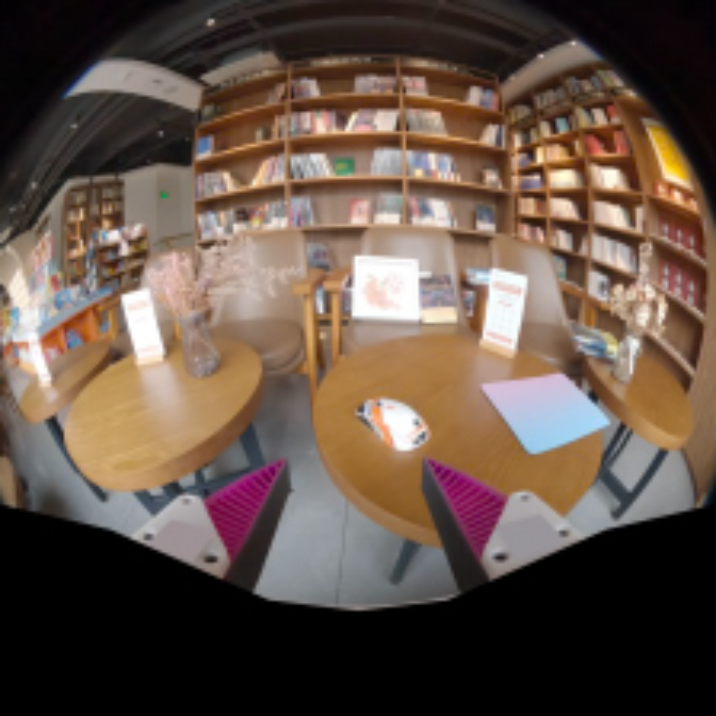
Say which is nearer to the lens: pixel (381, 238) or the round wooden desk at (449, 401). -> the round wooden desk at (449, 401)
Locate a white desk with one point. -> no white desk in view
Roughly how much farther back than pixel (353, 564) is pixel (266, 234)? Report lengths in m. A rough figure will do. -> 0.55 metres
Do you have the tall wooden bookshelves in sight? -> yes
Measure pixel (410, 337) to pixel (410, 353), straight line. Report lengths in m. A rough figure will do. -> 0.09 metres
